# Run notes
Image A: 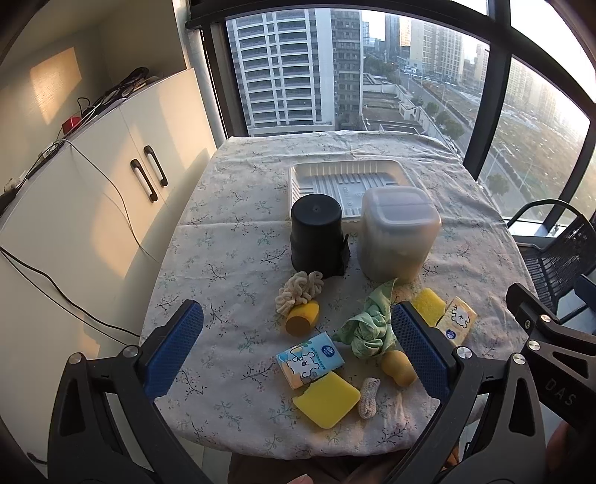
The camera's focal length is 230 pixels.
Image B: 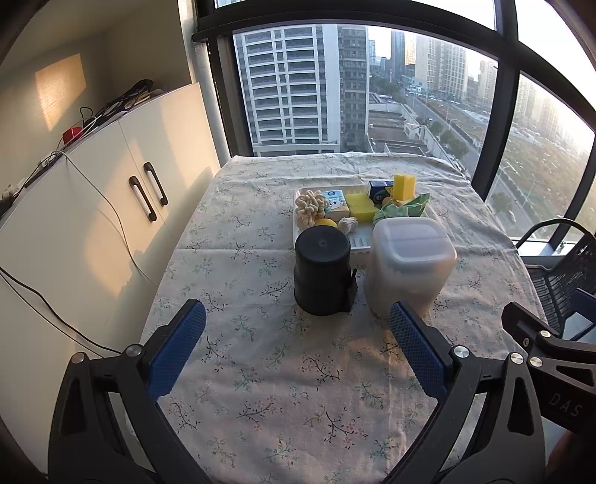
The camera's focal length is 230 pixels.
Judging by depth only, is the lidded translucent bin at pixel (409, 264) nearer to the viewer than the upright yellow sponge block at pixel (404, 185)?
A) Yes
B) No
A) Yes
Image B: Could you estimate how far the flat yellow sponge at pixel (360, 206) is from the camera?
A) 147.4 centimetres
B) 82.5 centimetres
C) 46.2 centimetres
C) 46.2 centimetres
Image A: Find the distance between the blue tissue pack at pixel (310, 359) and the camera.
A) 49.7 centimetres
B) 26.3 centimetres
B) 26.3 centimetres
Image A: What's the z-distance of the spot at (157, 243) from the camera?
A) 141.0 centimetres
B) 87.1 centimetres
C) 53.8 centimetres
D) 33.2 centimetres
C) 53.8 centimetres
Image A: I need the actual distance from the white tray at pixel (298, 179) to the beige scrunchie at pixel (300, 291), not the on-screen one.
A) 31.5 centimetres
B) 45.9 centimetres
A) 31.5 centimetres
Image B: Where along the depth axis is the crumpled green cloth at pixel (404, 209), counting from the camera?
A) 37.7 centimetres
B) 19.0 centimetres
A) 37.7 centimetres
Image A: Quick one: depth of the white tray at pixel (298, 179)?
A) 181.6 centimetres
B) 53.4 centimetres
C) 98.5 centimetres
B) 53.4 centimetres
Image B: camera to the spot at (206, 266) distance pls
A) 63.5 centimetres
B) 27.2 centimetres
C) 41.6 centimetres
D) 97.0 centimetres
C) 41.6 centimetres
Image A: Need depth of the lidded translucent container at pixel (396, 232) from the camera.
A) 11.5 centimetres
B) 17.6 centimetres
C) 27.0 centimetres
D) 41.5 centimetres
C) 27.0 centimetres
